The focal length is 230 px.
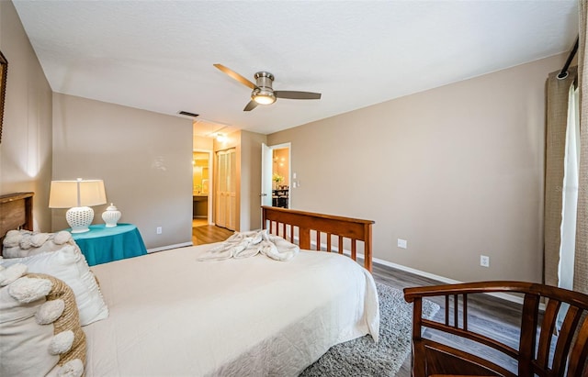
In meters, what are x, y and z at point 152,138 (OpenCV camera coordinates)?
(-2.41, -0.84, 3.81)

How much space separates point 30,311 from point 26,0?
6.73 ft

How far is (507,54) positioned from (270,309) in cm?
300

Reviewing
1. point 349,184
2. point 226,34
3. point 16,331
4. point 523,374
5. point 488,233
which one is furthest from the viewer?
point 349,184

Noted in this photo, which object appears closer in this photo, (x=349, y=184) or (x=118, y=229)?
(x=118, y=229)

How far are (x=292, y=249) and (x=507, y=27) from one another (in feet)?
8.03

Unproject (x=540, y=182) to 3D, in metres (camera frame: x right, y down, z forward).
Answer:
(2.39, -0.05, 2.18)

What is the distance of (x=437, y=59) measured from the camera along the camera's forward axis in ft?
7.22

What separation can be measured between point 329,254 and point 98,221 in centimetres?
360

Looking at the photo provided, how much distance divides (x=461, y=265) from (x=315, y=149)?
2849mm

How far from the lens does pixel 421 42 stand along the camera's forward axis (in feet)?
6.35

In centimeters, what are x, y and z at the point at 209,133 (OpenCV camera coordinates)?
(-211, -137, 558)

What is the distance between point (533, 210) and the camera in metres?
2.22

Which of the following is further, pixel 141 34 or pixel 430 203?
pixel 430 203

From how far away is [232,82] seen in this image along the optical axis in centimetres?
268

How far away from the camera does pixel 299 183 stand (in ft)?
15.4

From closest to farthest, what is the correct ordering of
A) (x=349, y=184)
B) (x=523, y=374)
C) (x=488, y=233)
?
(x=523, y=374)
(x=488, y=233)
(x=349, y=184)

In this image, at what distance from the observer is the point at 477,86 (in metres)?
2.53

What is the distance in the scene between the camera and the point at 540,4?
1.53 metres

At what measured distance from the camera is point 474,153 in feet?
8.42

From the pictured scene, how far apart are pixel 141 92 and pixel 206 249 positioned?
2451 mm

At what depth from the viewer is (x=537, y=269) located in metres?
2.18

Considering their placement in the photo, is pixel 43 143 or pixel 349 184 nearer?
pixel 43 143
